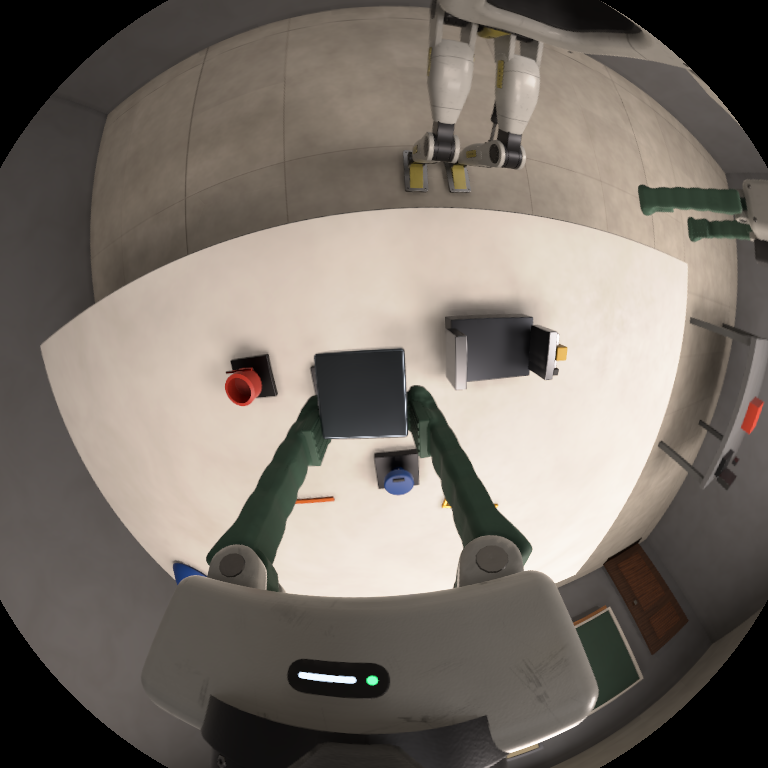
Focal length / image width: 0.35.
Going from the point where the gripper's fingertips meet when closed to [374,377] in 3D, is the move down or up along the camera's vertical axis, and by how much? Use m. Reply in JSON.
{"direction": "up", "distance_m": 0.023}

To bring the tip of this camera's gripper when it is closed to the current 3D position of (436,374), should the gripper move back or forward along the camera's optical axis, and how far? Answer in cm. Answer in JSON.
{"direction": "forward", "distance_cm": 35.0}

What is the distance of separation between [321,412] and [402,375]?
0.050 meters

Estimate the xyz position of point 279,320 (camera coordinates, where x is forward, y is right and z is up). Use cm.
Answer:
(47.3, -20.1, 12.2)

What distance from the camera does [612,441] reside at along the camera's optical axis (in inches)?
24.81

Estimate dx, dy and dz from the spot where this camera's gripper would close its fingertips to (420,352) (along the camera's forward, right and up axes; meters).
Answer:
(0.332, 0.081, 0.081)

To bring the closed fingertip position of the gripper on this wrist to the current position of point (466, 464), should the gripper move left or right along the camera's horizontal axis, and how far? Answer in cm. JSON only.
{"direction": "right", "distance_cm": 4.4}

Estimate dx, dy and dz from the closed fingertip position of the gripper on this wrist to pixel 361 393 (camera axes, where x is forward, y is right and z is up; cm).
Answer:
(-3.2, -0.2, 1.5)

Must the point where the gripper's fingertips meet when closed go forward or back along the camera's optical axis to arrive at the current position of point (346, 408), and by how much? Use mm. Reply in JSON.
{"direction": "back", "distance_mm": 31}

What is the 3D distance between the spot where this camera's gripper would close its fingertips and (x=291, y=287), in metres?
0.377

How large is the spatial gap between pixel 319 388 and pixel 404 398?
4.7cm

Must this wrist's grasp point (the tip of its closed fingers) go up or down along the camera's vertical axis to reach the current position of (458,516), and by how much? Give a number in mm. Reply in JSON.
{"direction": "down", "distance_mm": 30}

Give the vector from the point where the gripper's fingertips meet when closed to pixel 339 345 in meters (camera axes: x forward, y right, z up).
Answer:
(0.321, -0.074, 0.093)

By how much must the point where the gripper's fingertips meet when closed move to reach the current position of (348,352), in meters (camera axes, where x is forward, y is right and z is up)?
(-0.035, -0.009, 0.037)

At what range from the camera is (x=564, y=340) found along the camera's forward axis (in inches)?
19.81

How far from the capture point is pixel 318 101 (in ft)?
2.463

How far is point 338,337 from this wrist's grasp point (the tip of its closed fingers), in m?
0.342

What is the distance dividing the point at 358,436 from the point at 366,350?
48mm

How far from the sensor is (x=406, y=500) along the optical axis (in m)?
0.655

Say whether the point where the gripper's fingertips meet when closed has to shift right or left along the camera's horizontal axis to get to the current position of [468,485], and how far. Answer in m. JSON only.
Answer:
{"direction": "right", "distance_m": 0.042}
